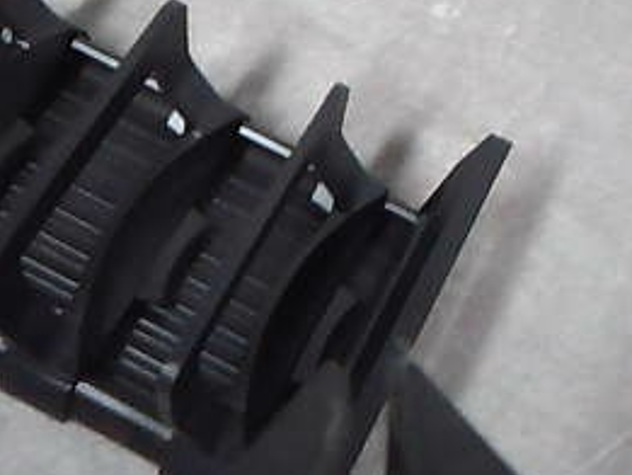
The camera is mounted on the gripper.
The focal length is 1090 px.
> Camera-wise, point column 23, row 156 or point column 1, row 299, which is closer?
point column 1, row 299
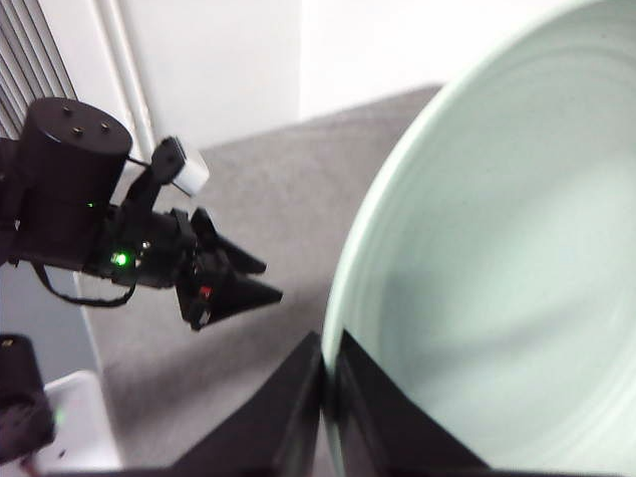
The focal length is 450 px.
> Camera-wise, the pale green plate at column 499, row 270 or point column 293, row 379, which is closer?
point column 293, row 379
